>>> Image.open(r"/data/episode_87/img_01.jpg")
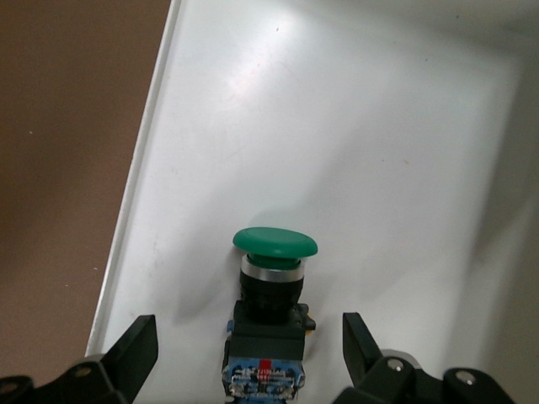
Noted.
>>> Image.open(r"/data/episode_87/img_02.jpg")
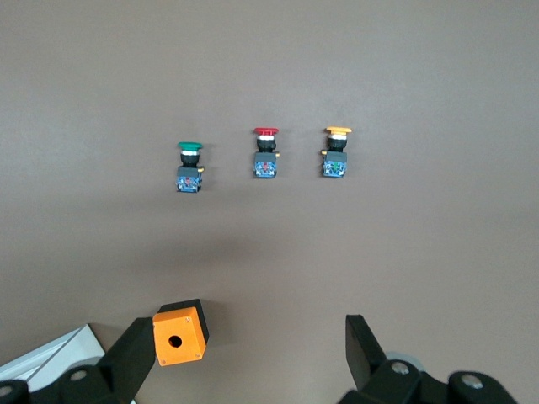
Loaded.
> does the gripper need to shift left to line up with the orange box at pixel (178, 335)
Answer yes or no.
yes
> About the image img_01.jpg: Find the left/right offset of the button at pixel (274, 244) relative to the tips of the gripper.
right 12 millimetres
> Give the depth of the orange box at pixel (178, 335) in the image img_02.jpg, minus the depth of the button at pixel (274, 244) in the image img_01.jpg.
375 millimetres
